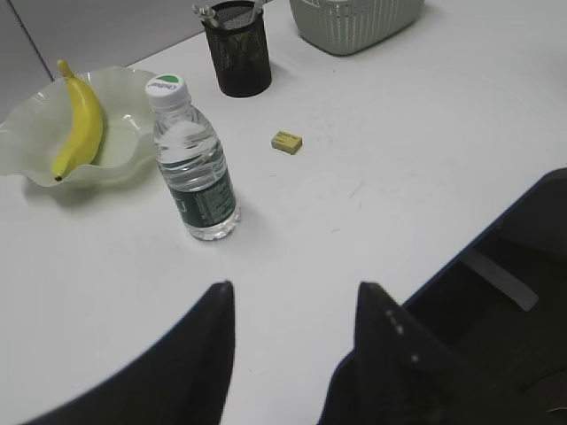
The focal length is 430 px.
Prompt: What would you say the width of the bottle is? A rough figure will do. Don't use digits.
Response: fifty-six millimetres

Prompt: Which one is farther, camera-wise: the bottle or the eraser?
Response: the eraser

